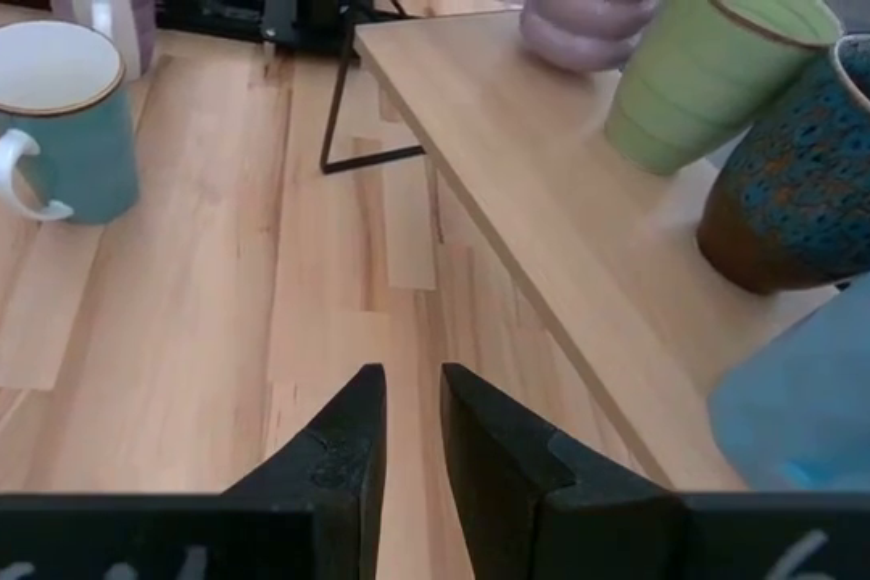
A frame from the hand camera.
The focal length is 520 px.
What is the full left/right, up/down, forward/back move of the jaws toward the green mug at (41, 66)?
Left by 22.2 centimeters / up by 7.5 centimeters / forward by 26.7 centimeters.

What distance lies between the speckled mug at (793, 231) and the tips of the gripper?
~24.9 centimeters.

